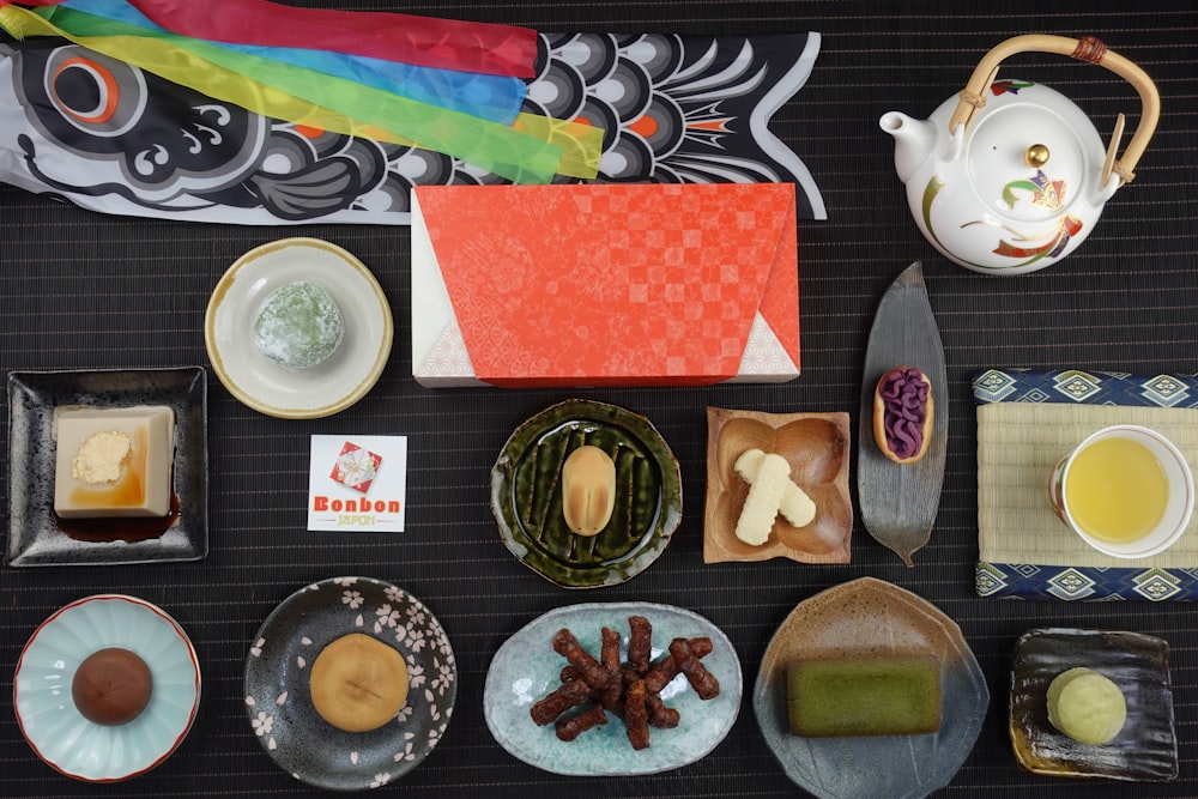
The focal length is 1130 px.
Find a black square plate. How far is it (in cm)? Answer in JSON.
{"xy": [41, 460], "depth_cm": 72.3}
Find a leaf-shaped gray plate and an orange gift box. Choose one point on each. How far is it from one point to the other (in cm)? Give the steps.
Leaf-shaped gray plate: pixel (878, 476), depth ≈ 72.7 cm
Orange gift box: pixel (603, 284), depth ≈ 68.7 cm
Difference across the image ≈ 21.4 cm
Depth difference = 72.7 − 68.7 = 4.0 cm
Total distance = √(difference across the image² + depth difference²) = √(21.4² + 4.0²) = 21.8 cm
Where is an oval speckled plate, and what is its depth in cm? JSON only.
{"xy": [610, 739], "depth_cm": 71.6}
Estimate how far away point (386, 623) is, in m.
0.720
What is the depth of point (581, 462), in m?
0.699
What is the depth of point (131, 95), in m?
0.739
